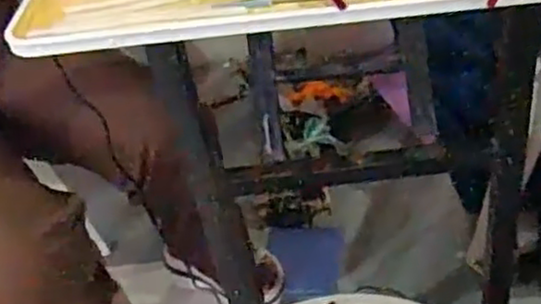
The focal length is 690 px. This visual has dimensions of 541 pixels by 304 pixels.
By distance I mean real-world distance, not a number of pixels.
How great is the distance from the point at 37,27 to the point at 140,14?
0.089 meters

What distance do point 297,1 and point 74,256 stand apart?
596 mm

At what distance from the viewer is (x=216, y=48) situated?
986 millimetres

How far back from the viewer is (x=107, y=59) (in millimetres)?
903

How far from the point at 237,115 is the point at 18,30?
43.0 centimetres

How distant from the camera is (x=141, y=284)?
133.9 centimetres

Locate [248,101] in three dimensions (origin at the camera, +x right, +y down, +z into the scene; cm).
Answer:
(-3.2, -7.5, 100.8)

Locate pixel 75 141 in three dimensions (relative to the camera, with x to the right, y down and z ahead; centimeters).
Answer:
(-26.9, -1.6, 98.5)

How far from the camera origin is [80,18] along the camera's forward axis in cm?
61.7

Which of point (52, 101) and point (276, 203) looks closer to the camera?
point (52, 101)

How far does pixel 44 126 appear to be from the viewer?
3.249 ft

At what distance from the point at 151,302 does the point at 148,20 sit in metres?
0.791

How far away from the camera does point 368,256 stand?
1.236 meters

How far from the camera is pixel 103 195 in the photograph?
1365 millimetres

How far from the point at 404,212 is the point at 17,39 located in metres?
0.833

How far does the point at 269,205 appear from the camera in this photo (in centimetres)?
129.3

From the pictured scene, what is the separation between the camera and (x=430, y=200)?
49.53 inches

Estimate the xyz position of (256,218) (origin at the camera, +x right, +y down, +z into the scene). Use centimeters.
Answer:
(-2.4, 12.1, 129.1)

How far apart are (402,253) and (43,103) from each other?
0.644 metres
